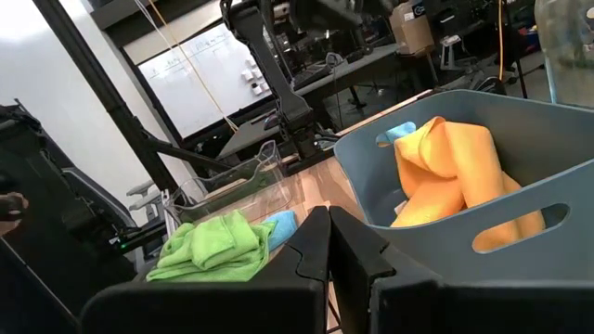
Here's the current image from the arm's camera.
Quick one: lateral offset from the jaws to the sky blue towel at column 285, row 226, in millimeters? Format: JSON Positive means left. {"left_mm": 41}
how far from the green towel at column 213, row 251 are the gripper tips right now
(in millimeters) Format: JSON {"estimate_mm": 375}
Teleop check: in the wrist view, should I jog up or down to line up with the sky blue towel at column 285, row 226, and how far, in millimeters? Format: JSON Use signs: + is down. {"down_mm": 215}
Which way is the orange-yellow towel at column 452, row 175 from the gripper, left or right? Format: JSON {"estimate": "right"}
How far ahead of your fingertips is the sky blue towel at column 285, row 226, counting only the way the gripper faces, in millimeters? Format: JSON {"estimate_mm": 343}
